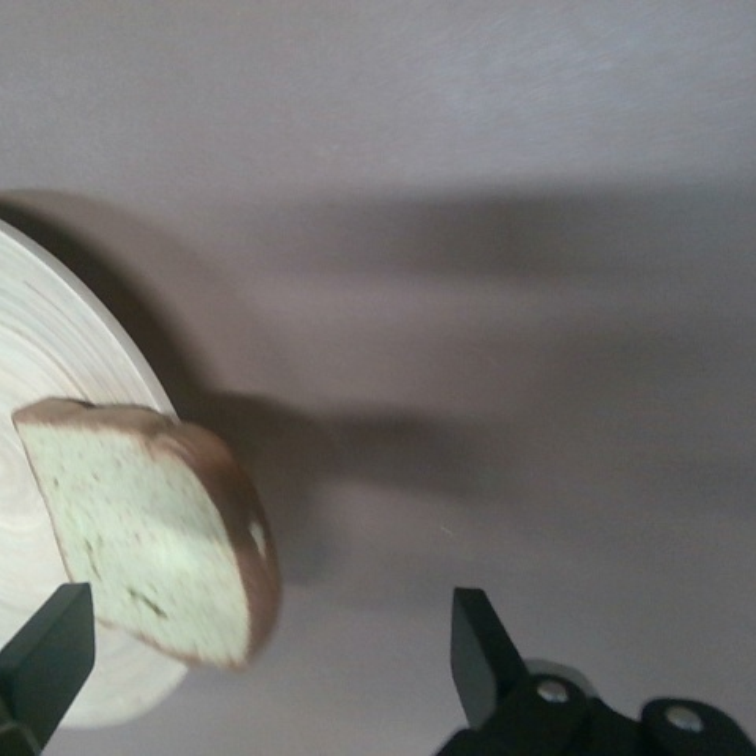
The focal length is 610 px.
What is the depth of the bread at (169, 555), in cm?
25.2
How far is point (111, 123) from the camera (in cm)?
26.0
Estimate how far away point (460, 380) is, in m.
0.248
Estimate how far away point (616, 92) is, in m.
0.199
